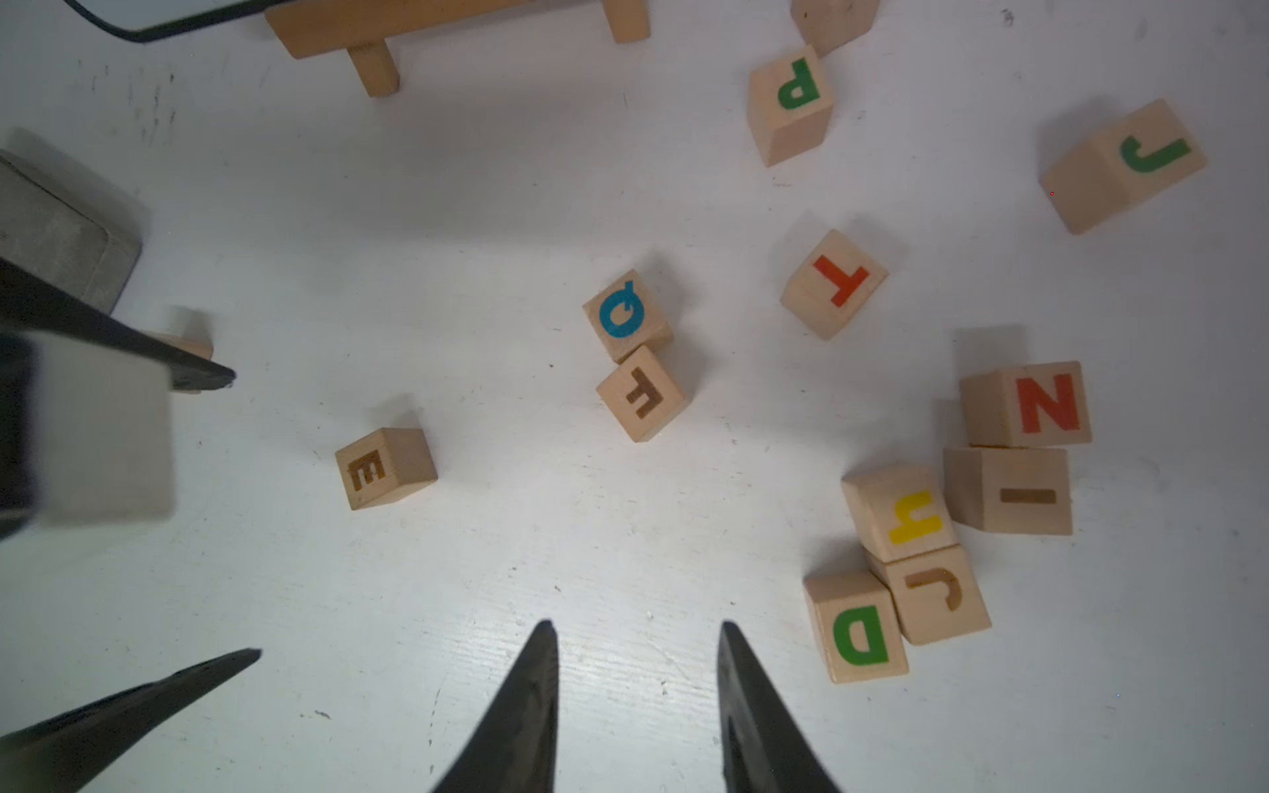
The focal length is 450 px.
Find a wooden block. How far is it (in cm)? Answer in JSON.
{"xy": [1143, 152], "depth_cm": 17.0}
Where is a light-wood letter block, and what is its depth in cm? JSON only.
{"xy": [848, 601], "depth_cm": 17.5}
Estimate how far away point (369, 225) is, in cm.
26.9
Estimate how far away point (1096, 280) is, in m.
0.19
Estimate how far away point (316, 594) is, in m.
0.25
